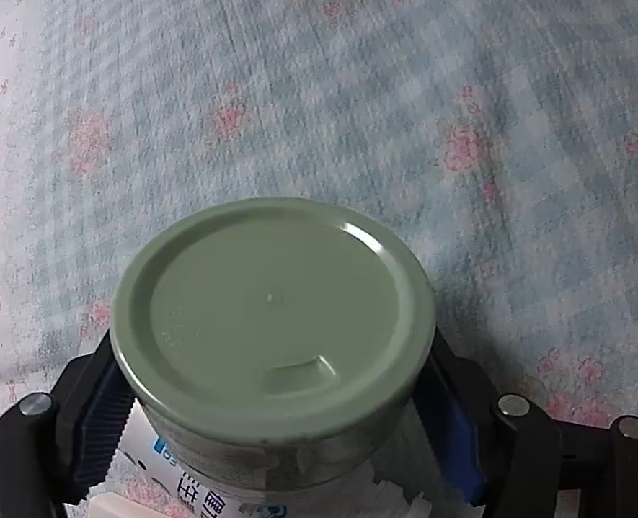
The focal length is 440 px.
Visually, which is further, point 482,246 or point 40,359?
point 40,359

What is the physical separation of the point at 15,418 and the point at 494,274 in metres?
0.13

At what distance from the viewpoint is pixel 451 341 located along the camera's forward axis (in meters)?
0.13

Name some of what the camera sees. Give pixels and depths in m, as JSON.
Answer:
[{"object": "green-lidded jar", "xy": [271, 323], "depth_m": 0.089}]

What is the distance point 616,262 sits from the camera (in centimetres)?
11.4

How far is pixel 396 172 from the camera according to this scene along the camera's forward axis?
0.15m

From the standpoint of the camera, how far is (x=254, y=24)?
182 millimetres

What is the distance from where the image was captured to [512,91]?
0.13m

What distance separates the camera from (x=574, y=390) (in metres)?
0.12

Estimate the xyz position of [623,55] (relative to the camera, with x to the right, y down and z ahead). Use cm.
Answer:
(11.0, -6.6, 11.6)

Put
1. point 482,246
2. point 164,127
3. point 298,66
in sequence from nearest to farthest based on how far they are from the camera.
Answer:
1. point 482,246
2. point 298,66
3. point 164,127

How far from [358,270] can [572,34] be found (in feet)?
0.39

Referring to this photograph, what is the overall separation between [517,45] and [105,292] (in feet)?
0.67

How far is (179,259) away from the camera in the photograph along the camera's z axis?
3.89 inches

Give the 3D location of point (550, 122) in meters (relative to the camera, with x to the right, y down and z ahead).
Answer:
(0.078, -0.042, 0.127)

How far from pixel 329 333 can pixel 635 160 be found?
0.368ft

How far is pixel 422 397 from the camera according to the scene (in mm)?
101

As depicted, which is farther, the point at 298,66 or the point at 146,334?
the point at 298,66
